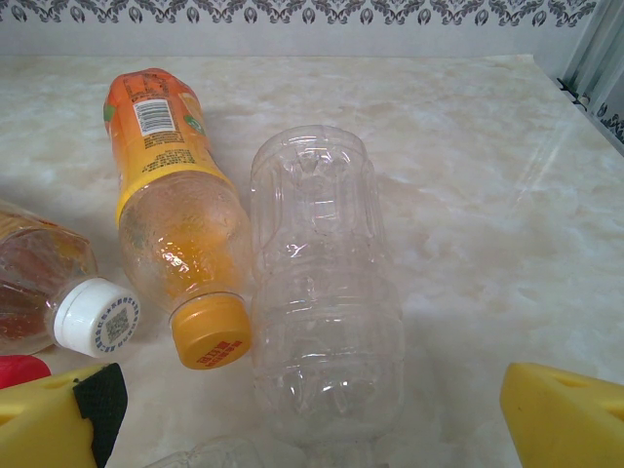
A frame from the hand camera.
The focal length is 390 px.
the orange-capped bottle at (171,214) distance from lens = 6.8 inches.
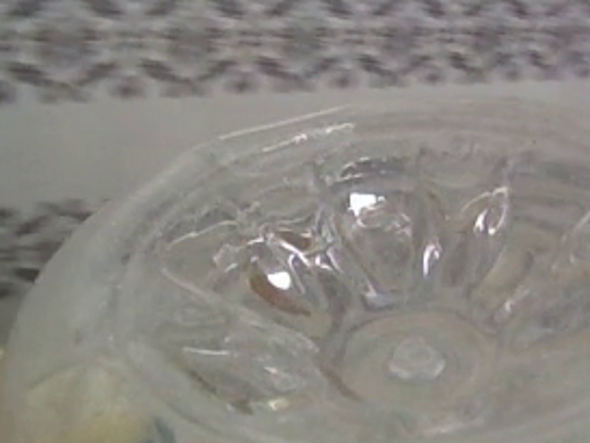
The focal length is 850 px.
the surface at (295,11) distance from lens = 17.2 inches.
